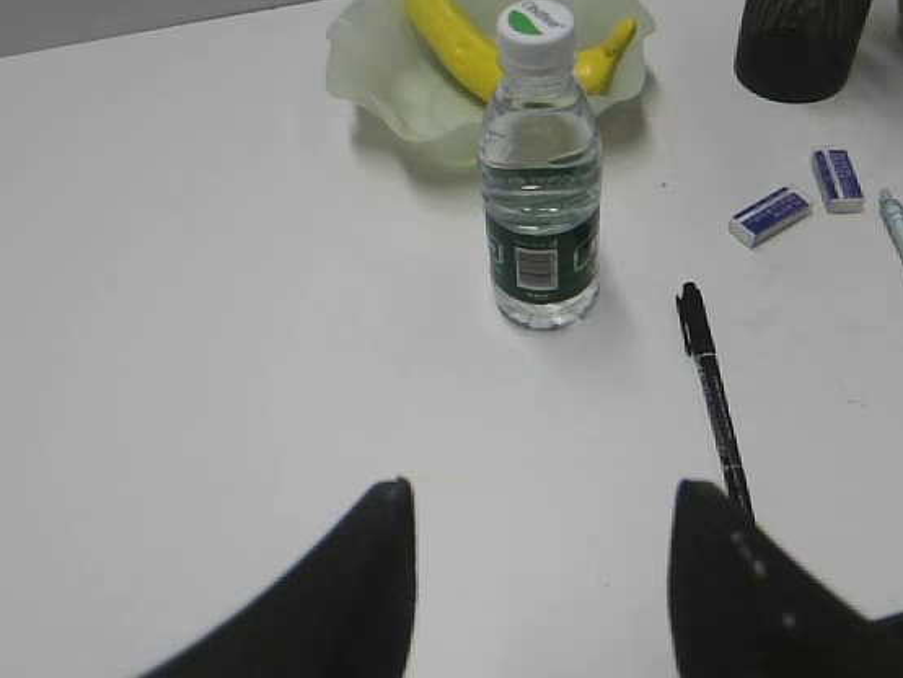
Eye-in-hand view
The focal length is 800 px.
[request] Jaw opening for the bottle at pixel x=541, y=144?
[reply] 2.1in
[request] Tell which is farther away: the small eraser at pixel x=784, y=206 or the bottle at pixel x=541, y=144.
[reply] The small eraser
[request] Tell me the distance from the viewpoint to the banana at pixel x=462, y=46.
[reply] 21.5in
